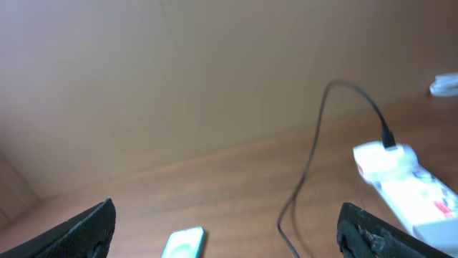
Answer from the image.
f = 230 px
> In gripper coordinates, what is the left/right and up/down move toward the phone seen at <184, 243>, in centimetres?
left by 7.0cm, then down by 26.1cm
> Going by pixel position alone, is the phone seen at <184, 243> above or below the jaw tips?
below
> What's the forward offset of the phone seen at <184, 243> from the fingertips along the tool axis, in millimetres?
198mm
